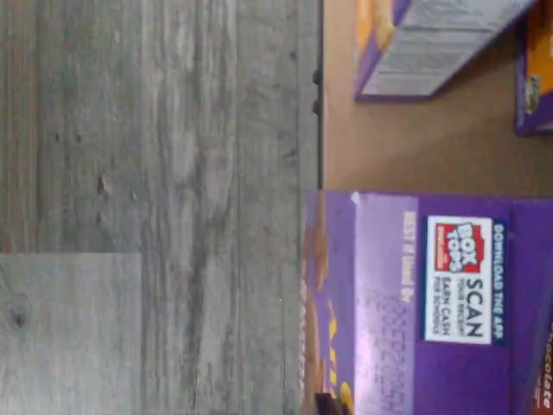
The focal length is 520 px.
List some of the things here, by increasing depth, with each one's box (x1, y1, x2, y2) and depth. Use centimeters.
purple snack box: [354, 0, 535, 100]; 23.2 cm
purple snack box: [515, 0, 553, 136]; 30.7 cm
brown cardboard box: [322, 0, 553, 195]; 33.6 cm

